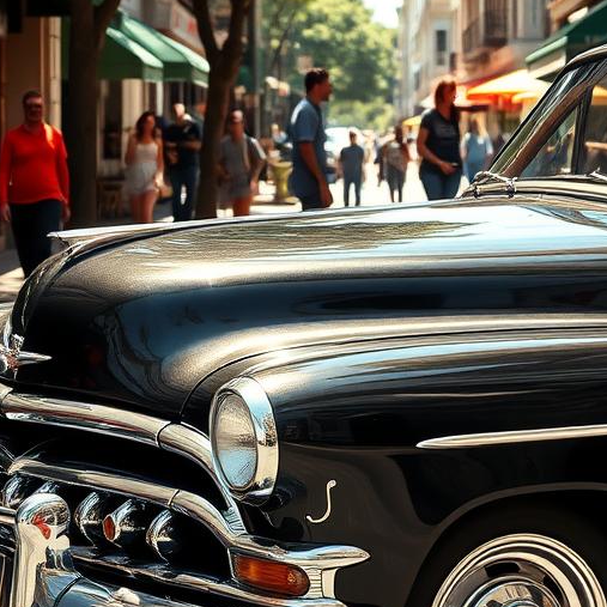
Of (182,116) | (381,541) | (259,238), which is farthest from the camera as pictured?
(182,116)

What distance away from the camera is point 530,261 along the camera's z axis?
4.40 m

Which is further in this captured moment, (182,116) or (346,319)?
(182,116)

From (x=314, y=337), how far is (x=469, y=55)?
64.1m

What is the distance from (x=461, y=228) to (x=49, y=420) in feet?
4.14

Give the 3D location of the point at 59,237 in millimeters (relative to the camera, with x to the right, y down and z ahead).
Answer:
(-711, -191, 5132)

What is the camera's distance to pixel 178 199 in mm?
22981

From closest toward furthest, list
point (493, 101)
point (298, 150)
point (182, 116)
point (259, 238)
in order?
1. point (259, 238)
2. point (298, 150)
3. point (182, 116)
4. point (493, 101)

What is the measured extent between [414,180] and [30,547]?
49.8 m

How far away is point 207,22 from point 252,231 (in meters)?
19.7

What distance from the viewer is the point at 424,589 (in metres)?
3.80

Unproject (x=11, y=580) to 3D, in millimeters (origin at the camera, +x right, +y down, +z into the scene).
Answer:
(-663, 627, 4033)

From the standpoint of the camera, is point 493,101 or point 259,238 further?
point 493,101

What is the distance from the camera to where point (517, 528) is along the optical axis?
12.8 feet

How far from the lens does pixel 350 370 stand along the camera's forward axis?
12.5 ft

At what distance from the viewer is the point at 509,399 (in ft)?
12.7

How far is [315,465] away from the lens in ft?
12.1

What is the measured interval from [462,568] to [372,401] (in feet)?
1.41

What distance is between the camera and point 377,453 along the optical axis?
372cm

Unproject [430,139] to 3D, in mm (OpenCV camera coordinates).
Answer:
(1062, -1372, 14781)

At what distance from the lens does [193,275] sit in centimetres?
433

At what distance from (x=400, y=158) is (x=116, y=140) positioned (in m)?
5.46

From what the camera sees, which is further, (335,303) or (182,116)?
(182,116)
